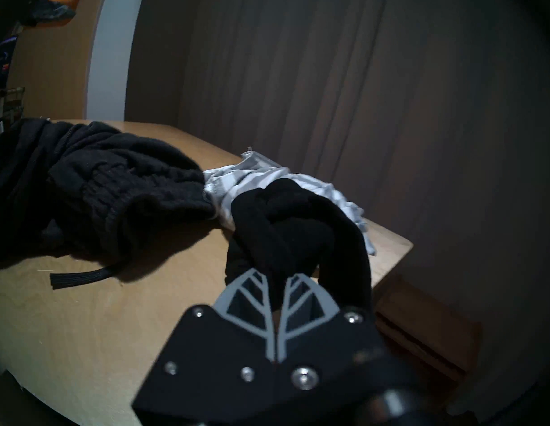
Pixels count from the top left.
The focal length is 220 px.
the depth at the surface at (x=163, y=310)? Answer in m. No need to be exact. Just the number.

0.15

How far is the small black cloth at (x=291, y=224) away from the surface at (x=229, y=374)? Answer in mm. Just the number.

88

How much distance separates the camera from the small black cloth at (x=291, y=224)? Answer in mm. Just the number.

130

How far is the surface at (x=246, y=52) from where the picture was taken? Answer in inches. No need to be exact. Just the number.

50

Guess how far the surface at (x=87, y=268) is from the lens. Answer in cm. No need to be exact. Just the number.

16

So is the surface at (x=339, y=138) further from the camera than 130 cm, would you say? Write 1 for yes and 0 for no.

0

